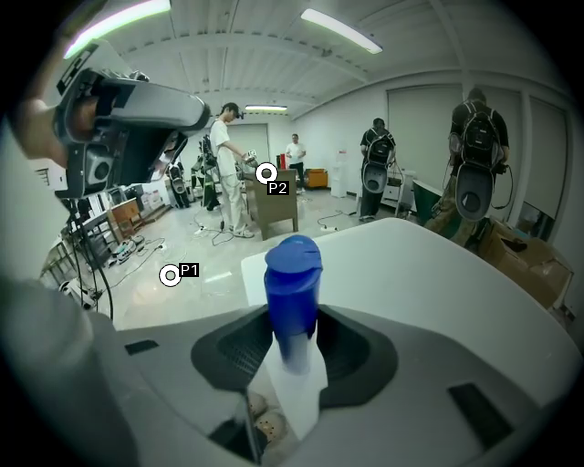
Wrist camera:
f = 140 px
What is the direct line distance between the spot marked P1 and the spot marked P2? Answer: 1.49 m
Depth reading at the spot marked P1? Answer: 1.13 m
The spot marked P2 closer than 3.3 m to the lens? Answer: Yep
